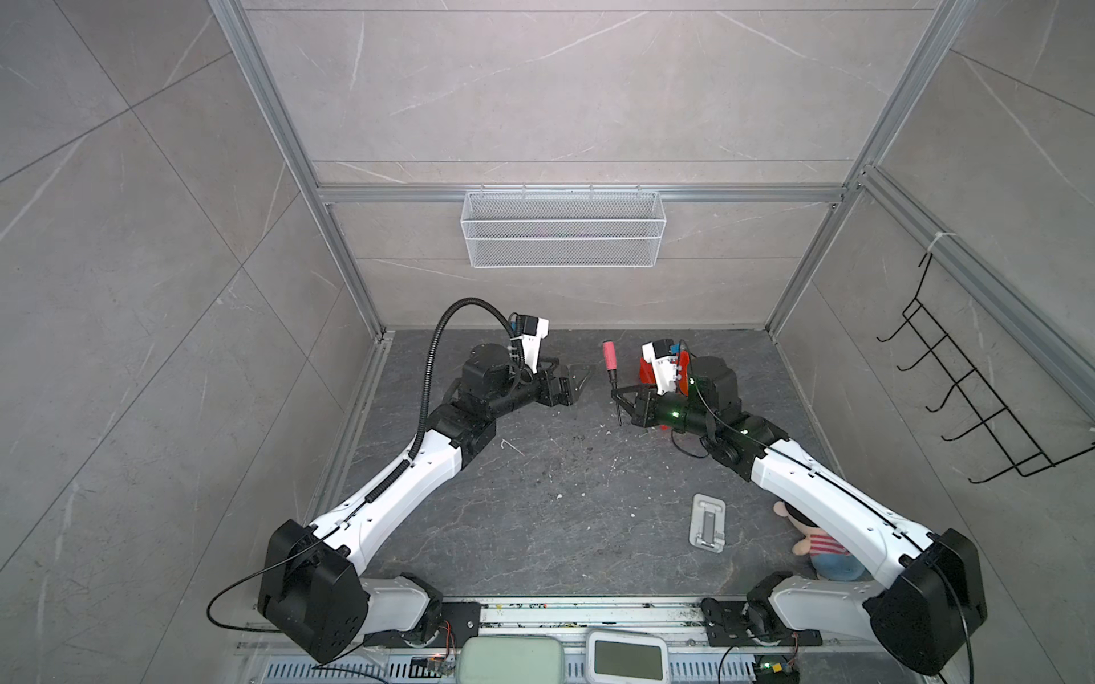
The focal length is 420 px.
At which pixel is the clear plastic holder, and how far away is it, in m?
(707, 528), 0.848 m
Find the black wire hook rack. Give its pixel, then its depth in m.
(917, 319), 0.789 m
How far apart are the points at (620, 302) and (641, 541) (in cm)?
64.6
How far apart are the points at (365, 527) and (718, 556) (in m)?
0.689
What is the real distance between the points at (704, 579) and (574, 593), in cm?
25.3
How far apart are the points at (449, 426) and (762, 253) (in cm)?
94.2
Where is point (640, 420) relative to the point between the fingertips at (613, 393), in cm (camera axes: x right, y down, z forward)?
3.1, 3.9, -9.5
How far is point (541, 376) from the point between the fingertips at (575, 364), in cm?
10.8
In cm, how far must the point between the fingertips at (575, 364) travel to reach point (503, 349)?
18.4
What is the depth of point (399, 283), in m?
1.144
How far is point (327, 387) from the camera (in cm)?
101.8
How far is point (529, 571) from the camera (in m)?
0.812
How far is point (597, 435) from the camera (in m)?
1.002
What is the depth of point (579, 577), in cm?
80.4
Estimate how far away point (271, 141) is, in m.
0.823
